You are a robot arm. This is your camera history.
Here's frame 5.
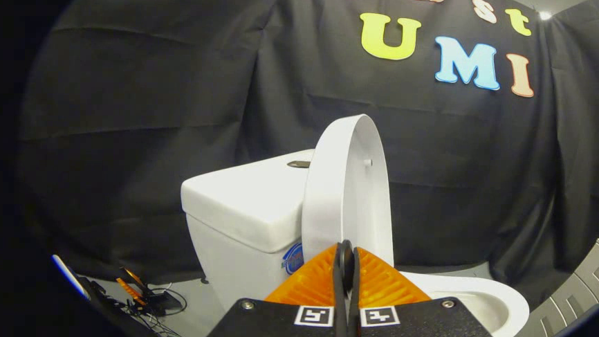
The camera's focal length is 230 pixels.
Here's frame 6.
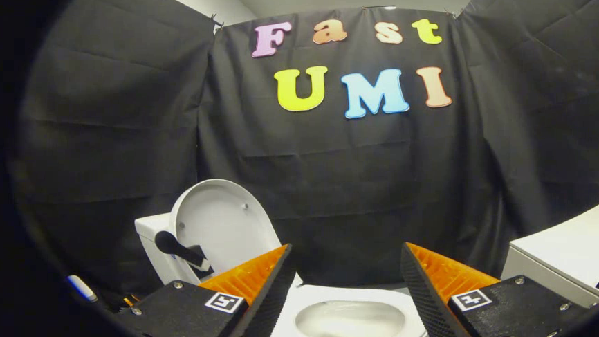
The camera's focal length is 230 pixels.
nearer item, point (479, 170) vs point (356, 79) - Point (479, 170)
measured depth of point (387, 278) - 1074 mm
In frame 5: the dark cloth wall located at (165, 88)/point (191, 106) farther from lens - Point (191, 106)
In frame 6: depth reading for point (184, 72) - 1220 mm
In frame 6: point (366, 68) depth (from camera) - 1227 mm
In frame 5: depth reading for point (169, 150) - 740 mm
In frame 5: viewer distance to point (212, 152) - 910 mm
